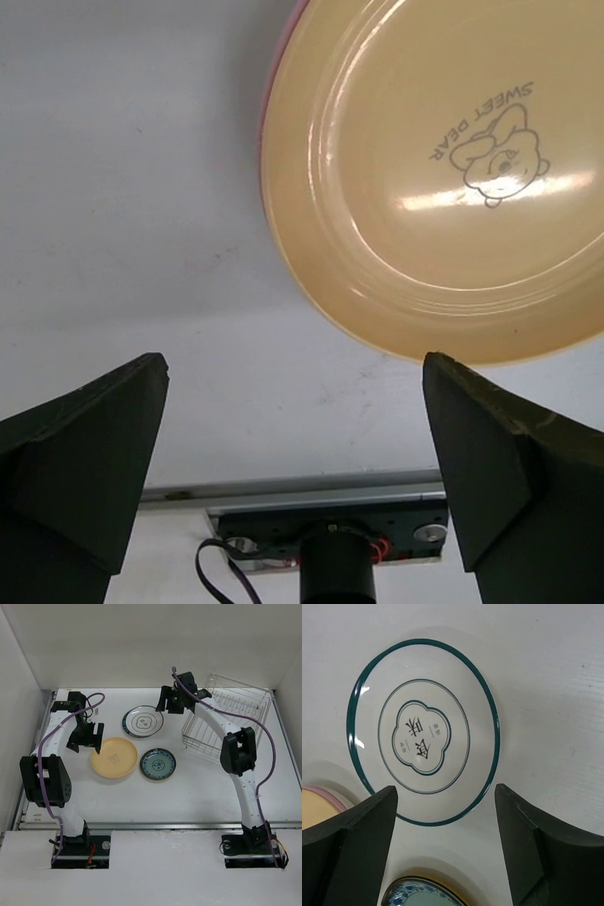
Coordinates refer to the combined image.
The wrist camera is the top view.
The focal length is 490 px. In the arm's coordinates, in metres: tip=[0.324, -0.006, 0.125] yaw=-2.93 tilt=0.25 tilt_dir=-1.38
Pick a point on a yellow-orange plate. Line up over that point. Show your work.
Yellow-orange plate: at (496, 164)
Going straight down, the gripper lands at: (295, 255)
Error right in the picture ≈ 0.087 m
Error up in the picture ≈ 0.026 m
Picture right, in the arm's axes = (cos(yaw), sin(yaw)) = (cos(-2.93), sin(-2.93)) = (-0.978, -0.210)
Picture up, in the arm's axes = (-sin(yaw), cos(yaw)) = (0.210, -0.978)
Move = error right × picture right + error up × picture up = 0.087 × (-0.978, -0.210) + 0.026 × (0.210, -0.978) = (-0.080, -0.044) m
Target = tip + move = (0.324, -0.006) + (-0.080, -0.044) = (0.244, -0.050) m
Length of the move = √((-0.080)² + (-0.044)²) = 0.091 m
Lined up to begin with (within 0.02 m)? 0.091 ≥ 0.02, so no
